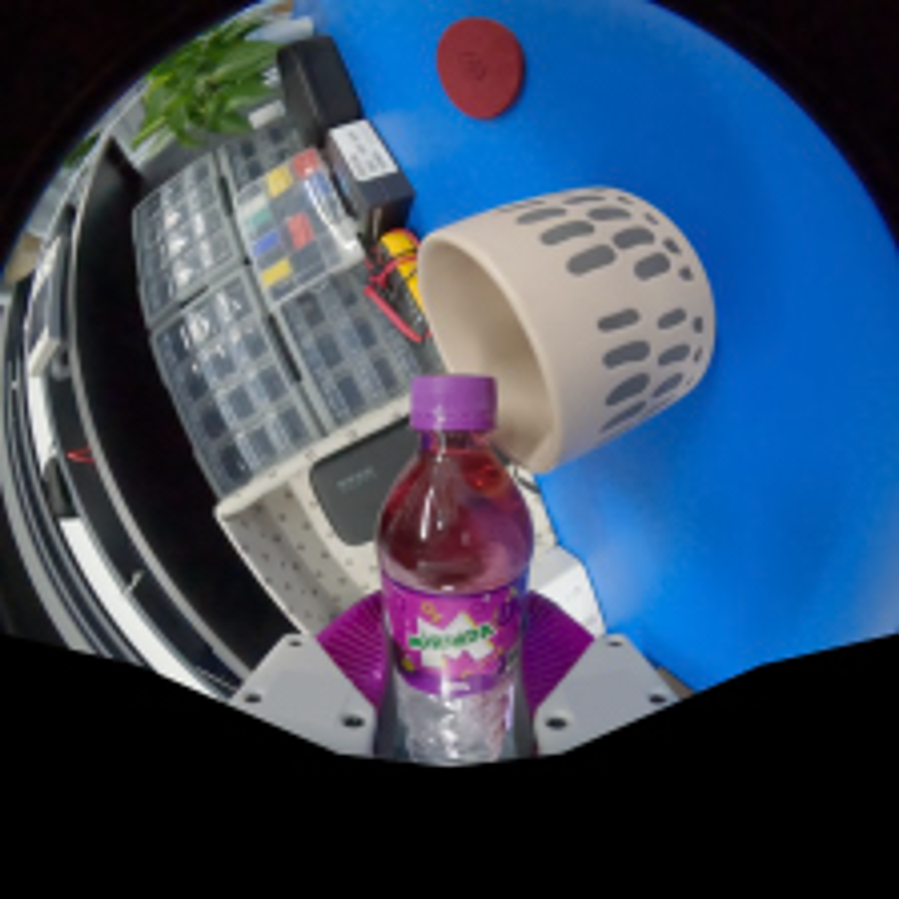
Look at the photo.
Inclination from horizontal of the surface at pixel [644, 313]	87°
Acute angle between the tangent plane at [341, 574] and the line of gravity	0°
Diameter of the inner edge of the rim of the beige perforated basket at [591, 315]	9.0 cm
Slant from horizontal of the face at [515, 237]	87°
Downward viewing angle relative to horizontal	8°
